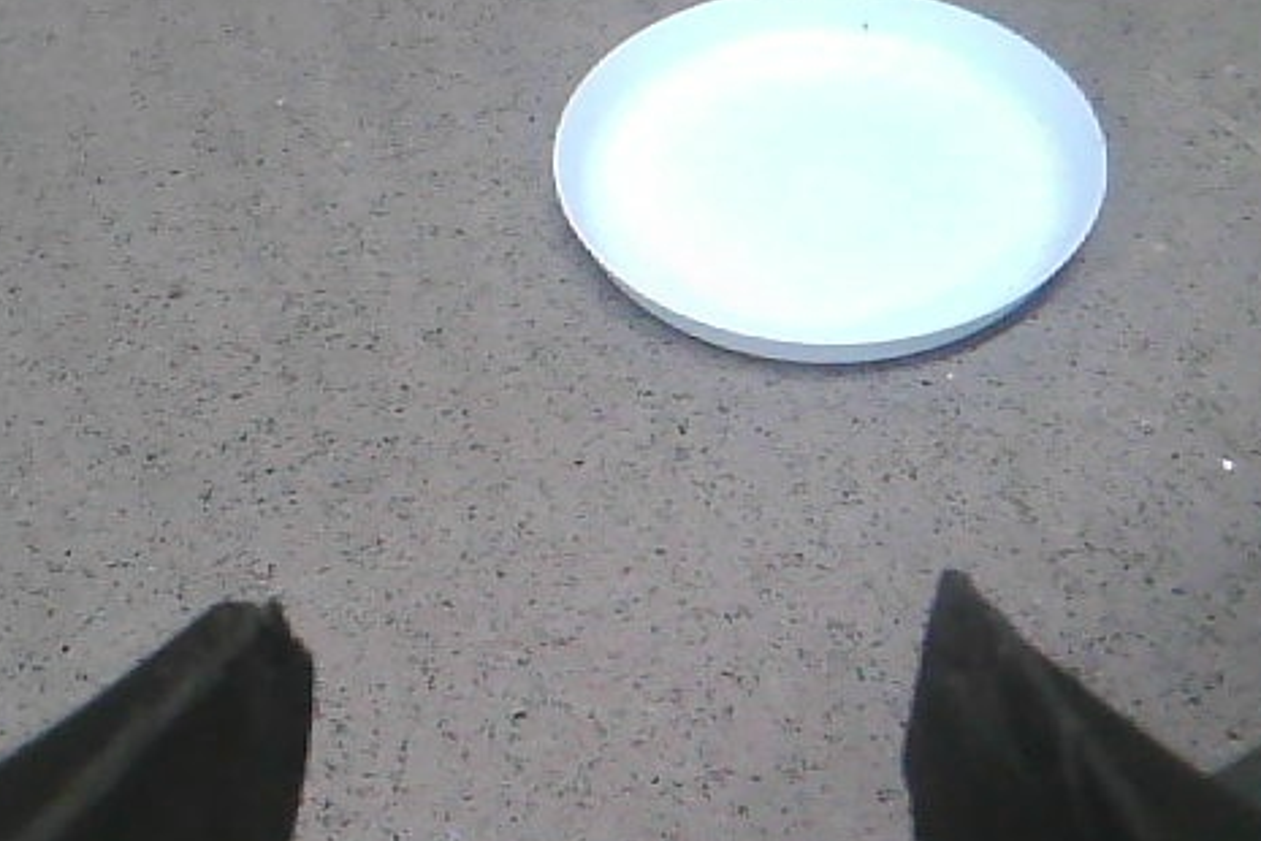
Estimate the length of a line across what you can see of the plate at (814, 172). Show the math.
Actual size ≈ 18.0 cm
Edge pixels: (557, 174), (1105, 174)
Size in pixels = 1105 - 557 = 548 px
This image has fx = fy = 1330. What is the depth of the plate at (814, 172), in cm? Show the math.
Distance = focal length * actual size / size in pixels = 1330 * 18.0 / 548 = 43.7 cm
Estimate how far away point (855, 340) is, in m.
0.40
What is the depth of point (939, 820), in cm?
10.8
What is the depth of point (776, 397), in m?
0.40
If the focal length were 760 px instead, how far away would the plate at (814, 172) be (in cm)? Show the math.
Distance = focal length * actual size / size in pixels = 760 * 18.0 / 548 = 25.0 cm
